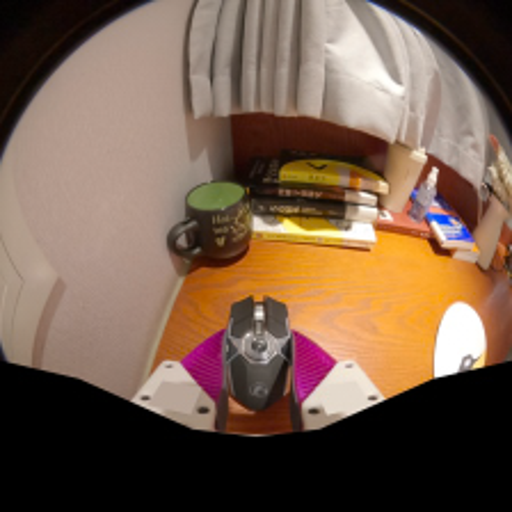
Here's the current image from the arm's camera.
real distance the small bottle at pixel (417, 211) to the dark green mug at pixel (218, 222) = 0.405 metres
less depth (the small bottle at pixel (417, 211) vs the dark green mug at pixel (218, 222)) = the dark green mug
the dark green mug at pixel (218, 222)_width = 0.086 metres
